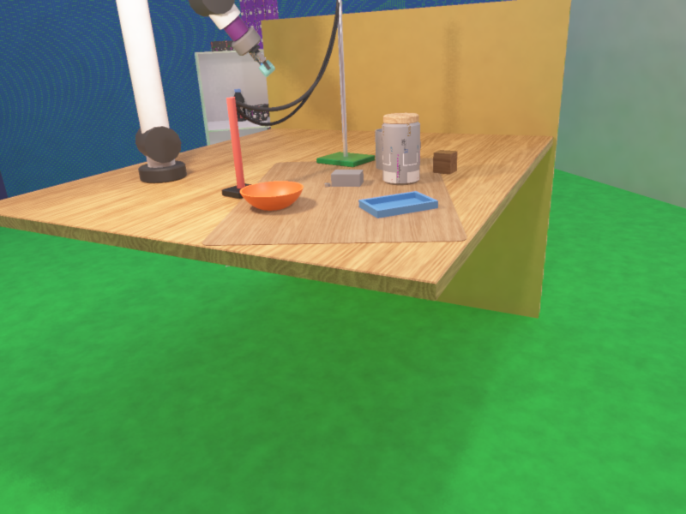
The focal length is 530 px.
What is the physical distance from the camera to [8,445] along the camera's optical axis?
1407 mm

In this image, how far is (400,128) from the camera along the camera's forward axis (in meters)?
1.127

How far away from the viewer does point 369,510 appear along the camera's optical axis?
1.156 metres

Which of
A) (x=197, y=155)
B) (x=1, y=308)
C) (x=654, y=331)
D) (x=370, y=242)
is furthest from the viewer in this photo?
(x=1, y=308)

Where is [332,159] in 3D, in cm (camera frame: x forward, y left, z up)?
(140.7, 2.8, 25.8)

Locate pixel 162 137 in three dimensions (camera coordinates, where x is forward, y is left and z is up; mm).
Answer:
(1284, 436, 289)

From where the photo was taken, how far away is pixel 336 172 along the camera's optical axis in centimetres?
119.7

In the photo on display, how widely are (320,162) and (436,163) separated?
33.3 cm

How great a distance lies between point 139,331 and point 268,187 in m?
1.116

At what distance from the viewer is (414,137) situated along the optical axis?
1141 millimetres

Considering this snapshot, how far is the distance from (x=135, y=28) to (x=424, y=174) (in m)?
0.738

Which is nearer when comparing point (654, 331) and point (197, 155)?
point (197, 155)

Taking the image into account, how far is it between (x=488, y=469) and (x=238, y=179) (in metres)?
0.882

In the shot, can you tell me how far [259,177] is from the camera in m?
1.318

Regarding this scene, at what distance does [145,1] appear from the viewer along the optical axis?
1.202 meters

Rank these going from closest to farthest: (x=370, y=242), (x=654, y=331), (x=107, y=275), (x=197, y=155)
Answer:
(x=370, y=242) → (x=197, y=155) → (x=654, y=331) → (x=107, y=275)

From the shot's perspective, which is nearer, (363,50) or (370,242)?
(370,242)

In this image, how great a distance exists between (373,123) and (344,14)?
382 mm

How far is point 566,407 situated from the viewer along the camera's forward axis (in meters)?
1.446

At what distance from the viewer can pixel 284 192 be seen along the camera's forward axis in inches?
43.32

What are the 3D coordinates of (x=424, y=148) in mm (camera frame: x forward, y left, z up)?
(1580, -244, 323)

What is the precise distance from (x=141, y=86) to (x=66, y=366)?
3.336ft
